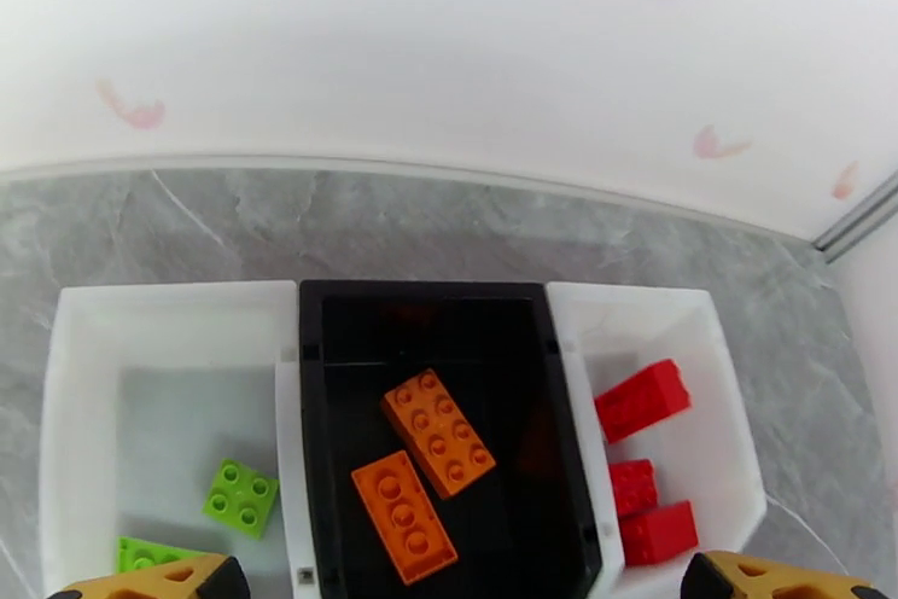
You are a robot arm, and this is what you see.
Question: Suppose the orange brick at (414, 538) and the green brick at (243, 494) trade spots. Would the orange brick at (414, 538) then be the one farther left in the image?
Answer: yes

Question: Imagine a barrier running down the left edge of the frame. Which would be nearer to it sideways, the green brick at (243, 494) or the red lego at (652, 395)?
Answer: the green brick

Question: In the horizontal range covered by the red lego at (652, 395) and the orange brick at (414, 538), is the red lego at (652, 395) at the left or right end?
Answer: right

